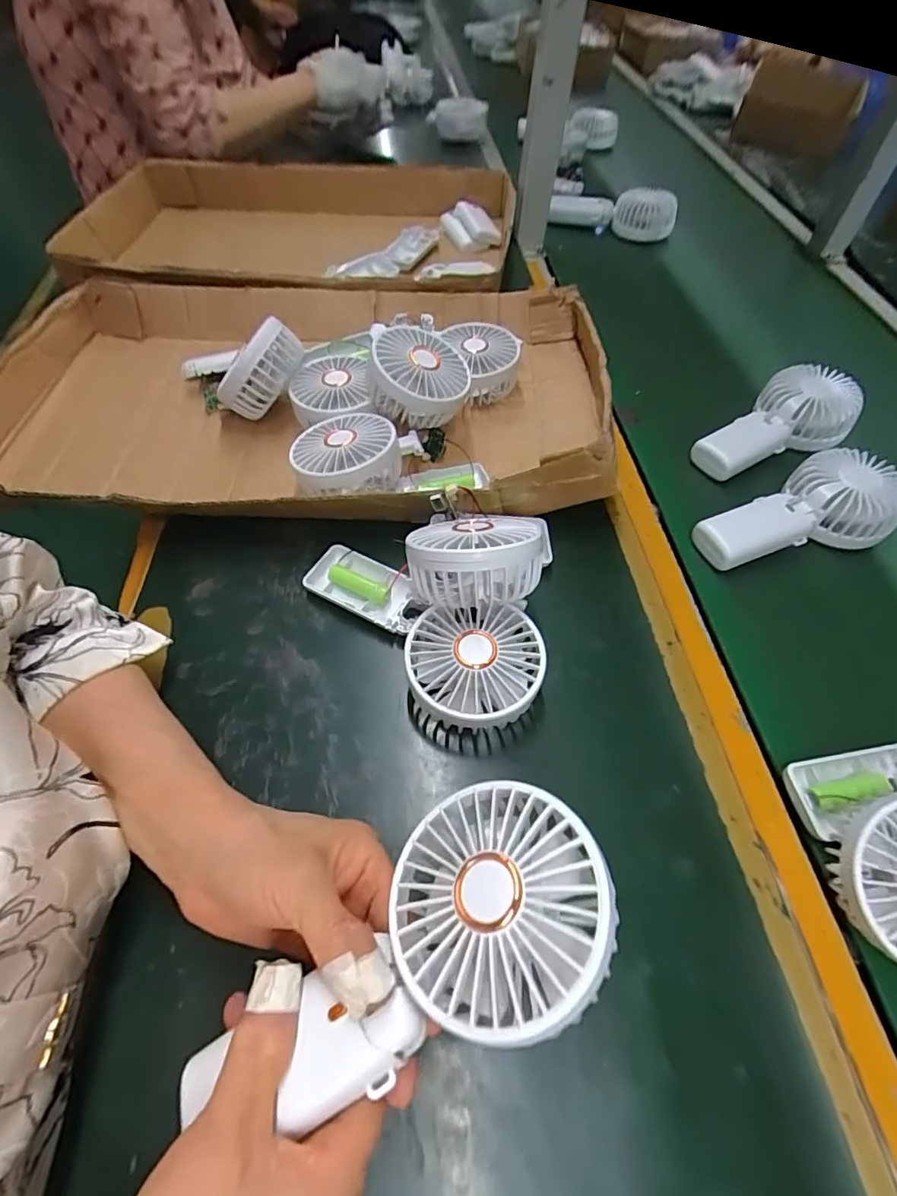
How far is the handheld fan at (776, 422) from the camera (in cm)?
49.4
